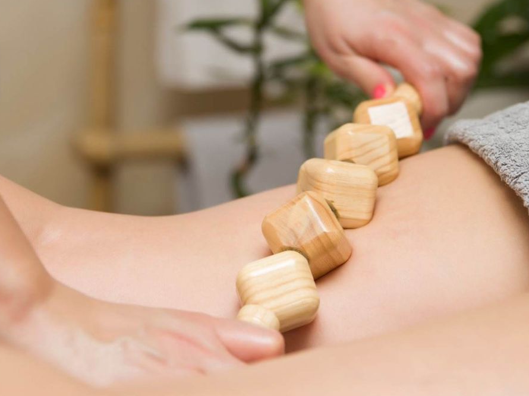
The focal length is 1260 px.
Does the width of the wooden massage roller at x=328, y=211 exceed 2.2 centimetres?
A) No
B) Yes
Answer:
B
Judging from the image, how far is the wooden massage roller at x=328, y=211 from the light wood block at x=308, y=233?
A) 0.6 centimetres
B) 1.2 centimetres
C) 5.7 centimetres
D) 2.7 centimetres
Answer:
D
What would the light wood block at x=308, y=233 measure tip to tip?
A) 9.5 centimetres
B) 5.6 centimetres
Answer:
B
